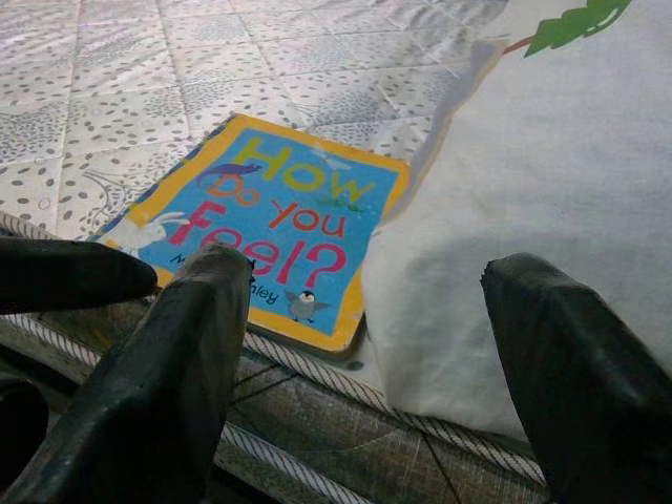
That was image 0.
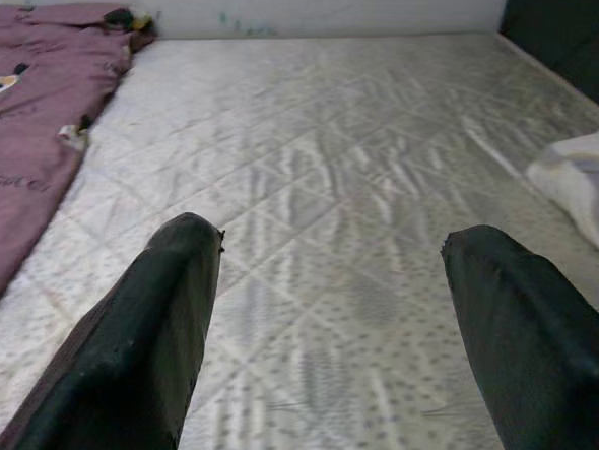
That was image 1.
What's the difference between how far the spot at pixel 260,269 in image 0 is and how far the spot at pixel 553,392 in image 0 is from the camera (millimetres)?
190
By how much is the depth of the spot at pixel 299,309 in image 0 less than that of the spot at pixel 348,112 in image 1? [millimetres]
651
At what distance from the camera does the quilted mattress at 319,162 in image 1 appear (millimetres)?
754
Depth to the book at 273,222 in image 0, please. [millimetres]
292
